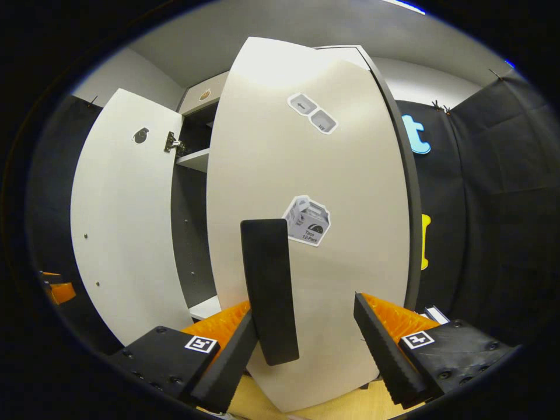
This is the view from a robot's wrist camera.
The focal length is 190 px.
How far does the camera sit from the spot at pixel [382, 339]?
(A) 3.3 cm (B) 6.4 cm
(B) 6.4 cm
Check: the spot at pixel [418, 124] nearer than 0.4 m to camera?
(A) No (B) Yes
(A) No
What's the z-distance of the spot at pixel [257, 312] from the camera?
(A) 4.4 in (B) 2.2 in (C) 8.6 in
(A) 4.4 in
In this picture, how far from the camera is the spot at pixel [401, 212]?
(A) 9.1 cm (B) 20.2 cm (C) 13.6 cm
(B) 20.2 cm
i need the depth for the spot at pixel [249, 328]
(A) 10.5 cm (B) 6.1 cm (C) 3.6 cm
(A) 10.5 cm
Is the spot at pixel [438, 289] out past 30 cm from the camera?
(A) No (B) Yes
(B) Yes
